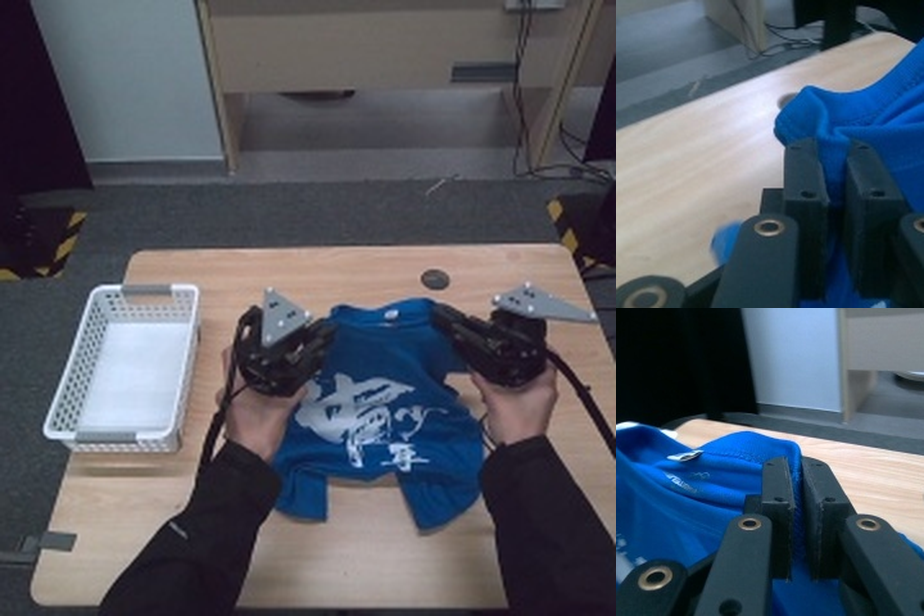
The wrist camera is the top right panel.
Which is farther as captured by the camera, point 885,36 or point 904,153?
point 885,36

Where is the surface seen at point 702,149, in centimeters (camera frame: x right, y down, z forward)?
(-7.3, -0.5, 40.9)

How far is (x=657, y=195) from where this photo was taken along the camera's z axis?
1.195ft

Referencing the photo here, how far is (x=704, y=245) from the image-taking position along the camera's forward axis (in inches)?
12.66

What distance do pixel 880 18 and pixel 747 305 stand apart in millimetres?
1948

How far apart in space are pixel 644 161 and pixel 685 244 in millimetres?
119

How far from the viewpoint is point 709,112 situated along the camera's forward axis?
1.502 ft

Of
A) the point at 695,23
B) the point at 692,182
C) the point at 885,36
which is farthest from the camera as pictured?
the point at 695,23

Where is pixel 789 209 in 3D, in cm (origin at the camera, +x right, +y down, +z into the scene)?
(0.4, 1.2, 7.8)

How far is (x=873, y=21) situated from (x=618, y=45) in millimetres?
1199

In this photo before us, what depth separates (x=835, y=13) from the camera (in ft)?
4.965

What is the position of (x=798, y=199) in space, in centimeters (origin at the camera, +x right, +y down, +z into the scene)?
(0.6, 0.9, 7.7)

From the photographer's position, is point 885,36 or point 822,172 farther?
point 885,36

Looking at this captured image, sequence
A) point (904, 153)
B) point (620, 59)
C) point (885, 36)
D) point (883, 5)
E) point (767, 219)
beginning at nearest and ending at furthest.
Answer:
point (767, 219)
point (904, 153)
point (885, 36)
point (883, 5)
point (620, 59)

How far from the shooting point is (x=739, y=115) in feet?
1.477

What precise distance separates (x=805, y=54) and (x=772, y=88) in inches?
48.05

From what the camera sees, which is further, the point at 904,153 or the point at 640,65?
the point at 640,65

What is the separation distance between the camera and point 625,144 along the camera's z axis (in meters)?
0.419

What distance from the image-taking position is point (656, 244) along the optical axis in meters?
0.325

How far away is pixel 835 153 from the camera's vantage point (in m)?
0.100

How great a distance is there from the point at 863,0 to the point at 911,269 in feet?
5.476

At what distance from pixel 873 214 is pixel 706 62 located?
63.55 inches

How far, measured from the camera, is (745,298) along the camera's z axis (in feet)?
0.177
